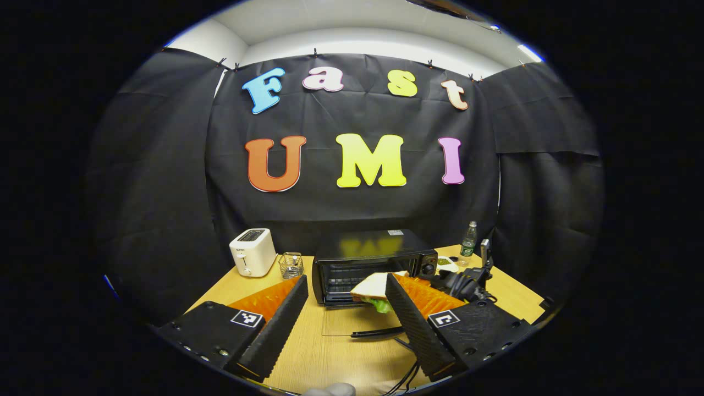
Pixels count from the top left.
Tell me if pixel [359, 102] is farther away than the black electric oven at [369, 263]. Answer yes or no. yes
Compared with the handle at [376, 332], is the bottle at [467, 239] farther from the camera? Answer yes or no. yes
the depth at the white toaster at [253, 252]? around 50 cm
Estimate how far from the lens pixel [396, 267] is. around 52 cm
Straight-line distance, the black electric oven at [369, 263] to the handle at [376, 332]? around 21 cm
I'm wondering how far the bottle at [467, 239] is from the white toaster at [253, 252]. around 77 cm
